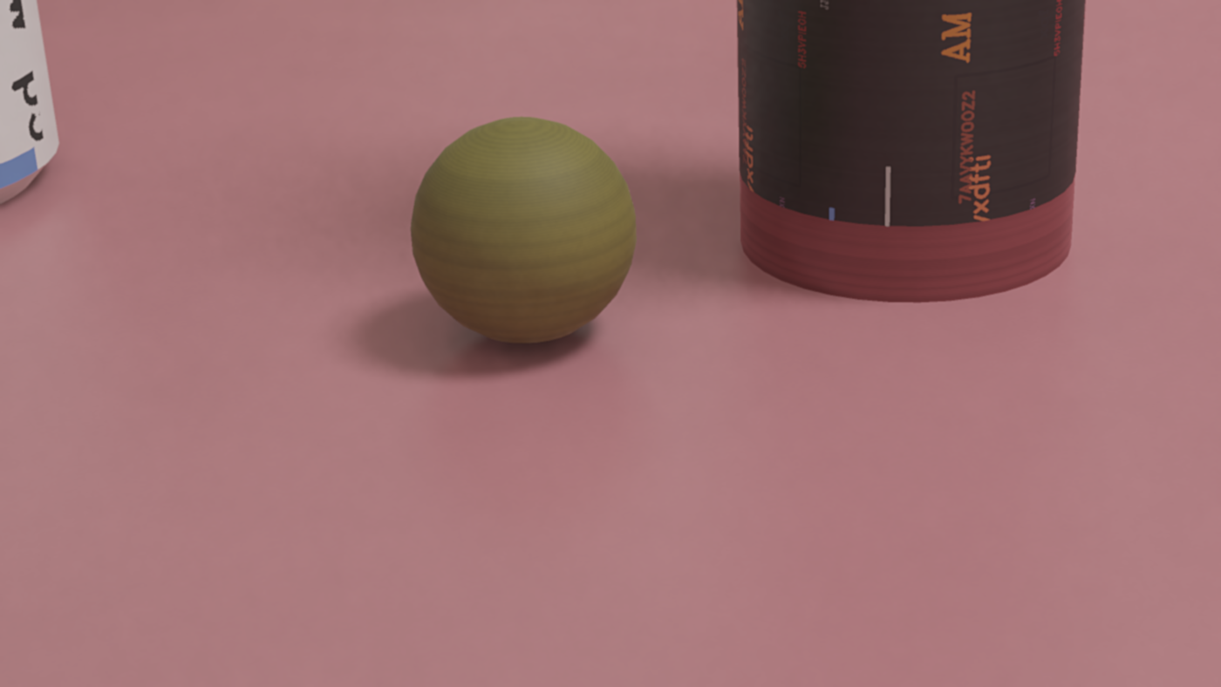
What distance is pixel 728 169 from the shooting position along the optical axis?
446 mm

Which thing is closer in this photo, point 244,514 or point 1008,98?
point 244,514

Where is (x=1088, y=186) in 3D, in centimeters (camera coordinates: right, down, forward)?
(10.0, -3.3, 42.8)

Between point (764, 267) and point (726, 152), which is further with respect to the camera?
point (726, 152)

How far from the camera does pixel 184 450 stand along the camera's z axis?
33.3cm

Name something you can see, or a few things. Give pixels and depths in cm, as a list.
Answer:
- ball [523, 229]: 34.2 cm

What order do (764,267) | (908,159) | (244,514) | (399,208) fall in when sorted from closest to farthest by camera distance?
(244,514), (908,159), (764,267), (399,208)

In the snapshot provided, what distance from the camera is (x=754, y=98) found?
1.248 feet

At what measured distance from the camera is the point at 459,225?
34.5 cm

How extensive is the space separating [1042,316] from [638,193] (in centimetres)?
10.1

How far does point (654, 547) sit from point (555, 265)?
2.55 inches

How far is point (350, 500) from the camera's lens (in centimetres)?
31.5

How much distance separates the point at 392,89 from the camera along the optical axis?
510 millimetres

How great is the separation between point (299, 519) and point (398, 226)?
0.404ft

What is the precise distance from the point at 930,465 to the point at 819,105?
0.260 feet

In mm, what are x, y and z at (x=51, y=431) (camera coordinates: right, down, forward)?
(-93, 15, 341)

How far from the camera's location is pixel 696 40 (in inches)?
21.22

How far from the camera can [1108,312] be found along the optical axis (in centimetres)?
36.8
